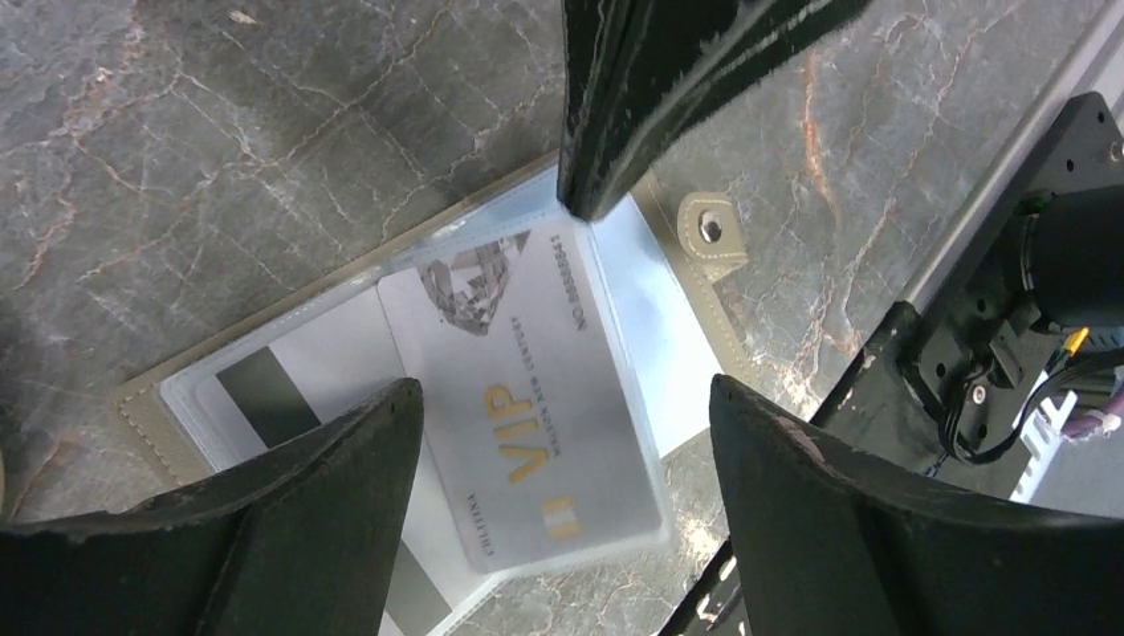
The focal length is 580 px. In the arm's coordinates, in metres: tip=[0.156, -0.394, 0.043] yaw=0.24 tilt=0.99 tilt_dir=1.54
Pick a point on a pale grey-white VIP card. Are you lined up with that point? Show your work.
Pale grey-white VIP card: pixel (524, 384)
Spot straight below the gripper: (563, 391)
Gap right in the picture ≈ -0.009 m
Gap up in the picture ≈ 0.001 m
Picture right, in the arm's axes = (cos(yaw), sin(yaw)) = (cos(0.24), sin(0.24)) = (0.971, 0.238)
Picture up, in the arm's axes = (-sin(yaw), cos(yaw)) = (-0.238, 0.971)
Move = gap right × picture right + gap up × picture up = -0.009 × (0.971, 0.238) + 0.001 × (-0.238, 0.971) = (-0.009, -0.001) m
Target = tip + move = (0.156, -0.394) + (-0.009, -0.001) = (0.147, -0.395) m
Distance to move = √((-0.009)² + (-0.001)²) = 0.009 m
Lined up (within 0.02 m)? 0.009 < 0.02, so yes
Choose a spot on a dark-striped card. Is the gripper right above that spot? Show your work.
Dark-striped card: pixel (265, 387)
Spot straight below the gripper: (563, 391)
Gap right in the picture ≈ -0.071 m
Gap up in the picture ≈ 0.002 m
Picture right, in the arm's axes = (cos(yaw), sin(yaw)) = (cos(0.24), sin(0.24)) = (0.971, 0.238)
Picture up, in the arm's axes = (-sin(yaw), cos(yaw)) = (-0.238, 0.971)
Move = gap right × picture right + gap up × picture up = -0.071 × (0.971, 0.238) + 0.002 × (-0.238, 0.971) = (-0.069, -0.015) m
Target = tip + move = (0.156, -0.394) + (-0.069, -0.015) = (0.087, -0.409) m
Distance to move = √((-0.069)² + (-0.015)²) = 0.071 m
Lined up (within 0.02 m)? 0.071 ≥ 0.02, so no
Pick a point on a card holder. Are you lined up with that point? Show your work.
Card holder: pixel (689, 338)
Spot straight below the gripper: (563, 391)
Gap right in the picture ≈ 0.059 m
Gap up in the picture ≈ 0.015 m
Picture right, in the arm's axes = (cos(yaw), sin(yaw)) = (cos(0.24), sin(0.24)) = (0.971, 0.238)
Picture up, in the arm's axes = (-sin(yaw), cos(yaw)) = (-0.238, 0.971)
Move = gap right × picture right + gap up × picture up = 0.059 × (0.971, 0.238) + 0.015 × (-0.238, 0.971) = (0.054, 0.029) m
Target = tip + move = (0.156, -0.394) + (0.054, 0.029) = (0.210, -0.365) m
Distance to move = √(0.054² + 0.029²) = 0.061 m
Lined up (within 0.02 m)? 0.061 ≥ 0.02, so no
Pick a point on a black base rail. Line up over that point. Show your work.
Black base rail: pixel (1008, 331)
Spot straight below the gripper: (563, 391)
Gap right in the picture ≈ 0.225 m
Gap up in the picture ≈ 0.019 m
Picture right, in the arm's axes = (cos(yaw), sin(yaw)) = (cos(0.24), sin(0.24)) = (0.971, 0.238)
Picture up, in the arm's axes = (-sin(yaw), cos(yaw)) = (-0.238, 0.971)
Move = gap right × picture right + gap up × picture up = 0.225 × (0.971, 0.238) + 0.019 × (-0.238, 0.971) = (0.214, 0.072) m
Target = tip + move = (0.156, -0.394) + (0.214, 0.072) = (0.370, -0.322) m
Distance to move = √(0.214² + 0.072²) = 0.226 m
Lined up before moving (within 0.02 m)? 0.226 ≥ 0.02, so no
